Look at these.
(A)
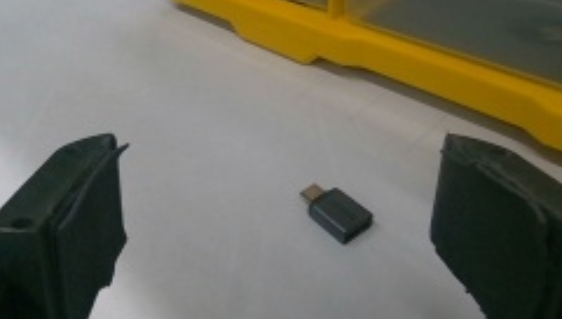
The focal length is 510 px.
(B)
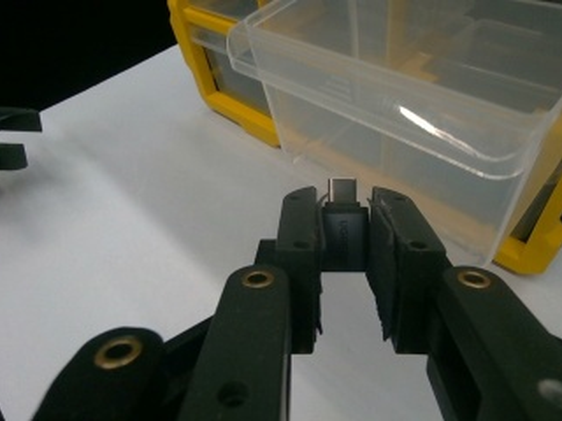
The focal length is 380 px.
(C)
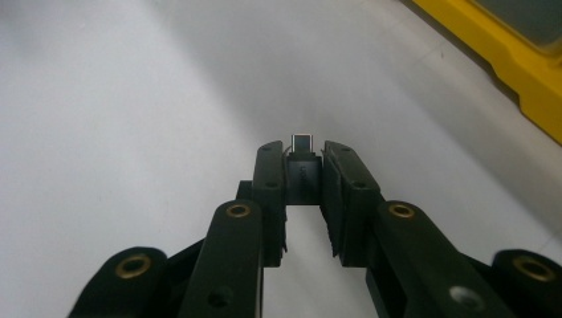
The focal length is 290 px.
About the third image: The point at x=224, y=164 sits 165 millimeters from the camera.
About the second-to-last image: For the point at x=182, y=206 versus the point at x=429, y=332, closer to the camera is the point at x=429, y=332.
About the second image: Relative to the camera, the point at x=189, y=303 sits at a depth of 299 millimeters.
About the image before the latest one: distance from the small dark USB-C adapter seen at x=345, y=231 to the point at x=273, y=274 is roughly 39 millimeters
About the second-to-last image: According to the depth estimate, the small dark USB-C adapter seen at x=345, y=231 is 107 millimeters from the camera.
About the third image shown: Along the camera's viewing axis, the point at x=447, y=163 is 164 millimeters out.
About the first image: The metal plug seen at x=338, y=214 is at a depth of 180 millimeters.
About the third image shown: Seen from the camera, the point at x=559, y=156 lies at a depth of 164 millimeters.
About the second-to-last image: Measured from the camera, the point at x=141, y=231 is 358 millimeters away.
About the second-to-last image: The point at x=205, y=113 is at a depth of 470 millimeters.
